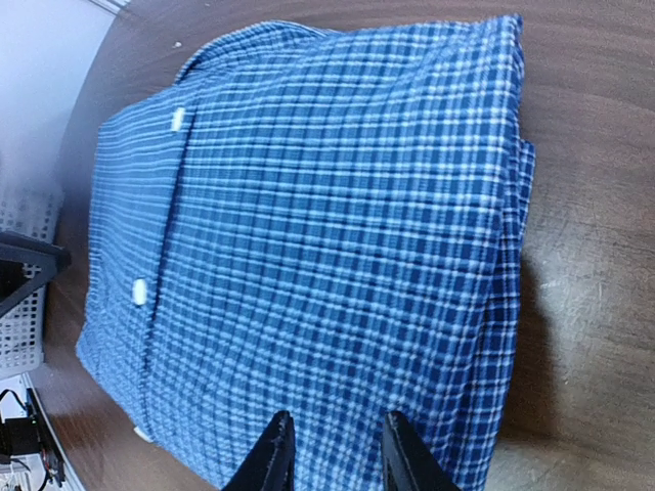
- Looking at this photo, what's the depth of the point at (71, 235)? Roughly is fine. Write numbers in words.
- thirteen inches
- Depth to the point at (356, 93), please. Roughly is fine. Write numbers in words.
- five inches
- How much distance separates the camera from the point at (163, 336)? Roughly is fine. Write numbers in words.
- six inches
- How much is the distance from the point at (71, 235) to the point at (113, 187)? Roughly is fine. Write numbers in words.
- nine inches
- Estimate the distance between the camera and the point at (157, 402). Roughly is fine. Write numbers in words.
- six inches
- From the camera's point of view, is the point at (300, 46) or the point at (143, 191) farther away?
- the point at (143, 191)
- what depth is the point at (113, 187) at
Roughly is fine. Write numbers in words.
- eight inches
